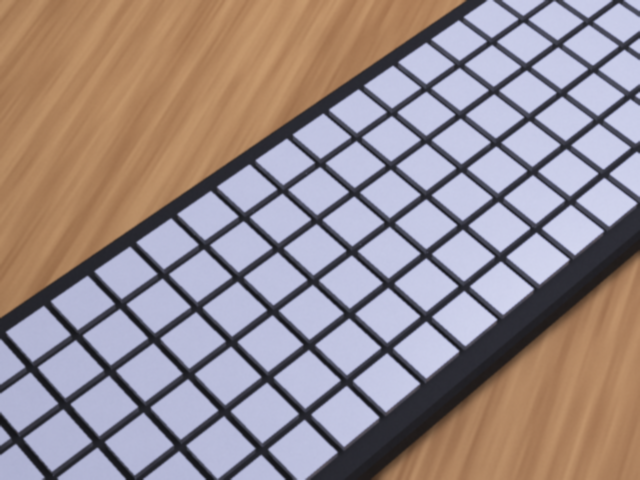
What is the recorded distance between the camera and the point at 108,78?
54.4 cm

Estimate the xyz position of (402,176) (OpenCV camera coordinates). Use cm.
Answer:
(3.1, -2.4, 49.6)

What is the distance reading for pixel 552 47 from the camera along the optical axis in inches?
21.08

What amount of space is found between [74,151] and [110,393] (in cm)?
12.3

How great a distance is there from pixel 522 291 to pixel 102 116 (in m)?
0.188

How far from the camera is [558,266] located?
0.468 metres

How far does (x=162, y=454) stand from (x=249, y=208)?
4.07 inches

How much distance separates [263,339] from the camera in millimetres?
450

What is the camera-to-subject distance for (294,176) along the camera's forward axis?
0.492 meters

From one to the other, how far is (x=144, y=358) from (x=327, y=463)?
0.073 metres

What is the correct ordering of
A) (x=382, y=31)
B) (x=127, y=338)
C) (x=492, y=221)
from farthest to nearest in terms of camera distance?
(x=382, y=31), (x=492, y=221), (x=127, y=338)

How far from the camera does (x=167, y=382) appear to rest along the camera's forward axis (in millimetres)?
440

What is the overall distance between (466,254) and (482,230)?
0.013m

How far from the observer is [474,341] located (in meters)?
0.453

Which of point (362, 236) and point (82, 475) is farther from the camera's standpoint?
point (362, 236)

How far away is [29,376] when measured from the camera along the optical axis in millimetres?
442

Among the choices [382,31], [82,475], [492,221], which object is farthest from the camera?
[382,31]

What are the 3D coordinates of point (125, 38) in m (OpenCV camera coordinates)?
(-0.083, -0.086, 0.557)

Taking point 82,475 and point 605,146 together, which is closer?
point 82,475

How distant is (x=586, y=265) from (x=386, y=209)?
2.98 inches

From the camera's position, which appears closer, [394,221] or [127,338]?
[127,338]

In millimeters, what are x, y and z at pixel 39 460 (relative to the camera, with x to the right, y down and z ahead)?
(-92, 72, 427)

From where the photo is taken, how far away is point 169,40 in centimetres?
55.7
